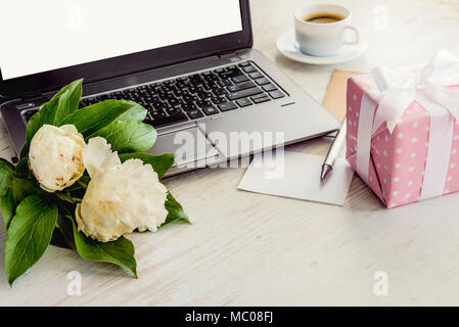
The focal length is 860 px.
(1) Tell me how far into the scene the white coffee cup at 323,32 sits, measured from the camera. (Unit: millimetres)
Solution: The camera is 1150 mm from the white coffee cup at 323,32.
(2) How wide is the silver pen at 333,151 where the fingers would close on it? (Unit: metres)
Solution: Something like 0.012 m.
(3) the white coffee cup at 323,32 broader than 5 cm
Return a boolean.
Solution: True
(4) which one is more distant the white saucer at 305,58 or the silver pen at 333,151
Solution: That's the white saucer.
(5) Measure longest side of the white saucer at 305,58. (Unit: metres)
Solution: close to 0.115 m
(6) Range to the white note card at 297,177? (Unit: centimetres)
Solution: Somewhere near 94.9 cm.
